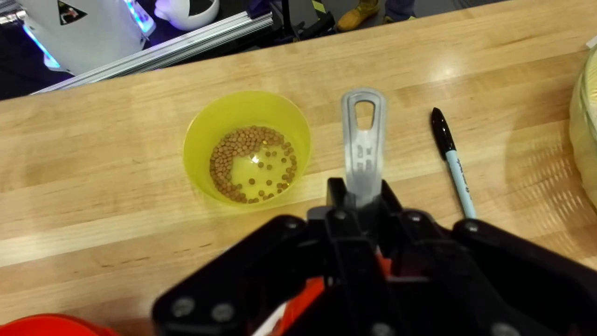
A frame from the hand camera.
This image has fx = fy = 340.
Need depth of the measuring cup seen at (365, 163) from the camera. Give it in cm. Around 14.8 cm
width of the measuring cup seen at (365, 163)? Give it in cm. Around 1.7 cm
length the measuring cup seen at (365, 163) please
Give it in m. Around 0.051 m
